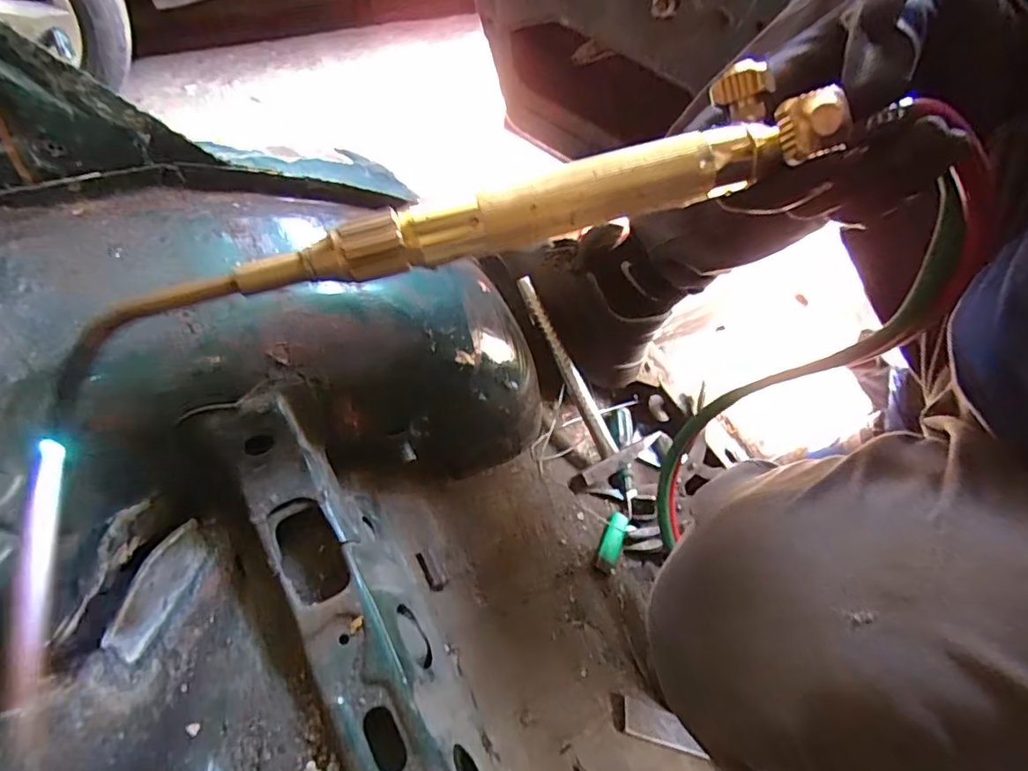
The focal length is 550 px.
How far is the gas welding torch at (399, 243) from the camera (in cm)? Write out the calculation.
Edges: (55, 385), (844, 92)
True size ~ 33.0 cm
Size in pixels = sqrt((844 - 55)**2 + (385 - 92)**2) = 842 px
Distance = focal length * true size / size in pixels = 550 * 33.0 / 842 = 21.6 cm
